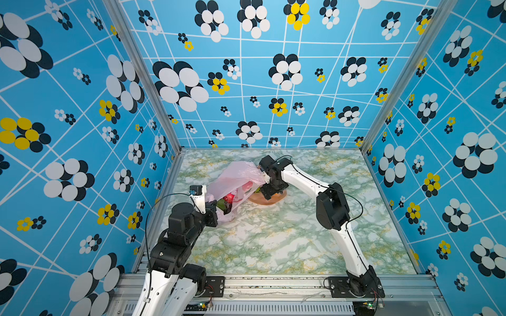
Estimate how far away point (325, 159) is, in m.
1.18
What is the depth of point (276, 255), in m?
0.83
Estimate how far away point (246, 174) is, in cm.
89.2
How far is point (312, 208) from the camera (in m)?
0.97
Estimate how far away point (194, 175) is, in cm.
110.5
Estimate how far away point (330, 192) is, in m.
0.63
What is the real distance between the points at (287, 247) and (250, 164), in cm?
40.8
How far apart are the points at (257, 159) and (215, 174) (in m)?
0.27
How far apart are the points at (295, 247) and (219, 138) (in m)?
0.77
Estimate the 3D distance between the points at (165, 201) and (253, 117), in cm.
66.2
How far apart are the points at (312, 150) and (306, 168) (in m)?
0.16
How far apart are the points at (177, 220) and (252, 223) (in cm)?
48.3
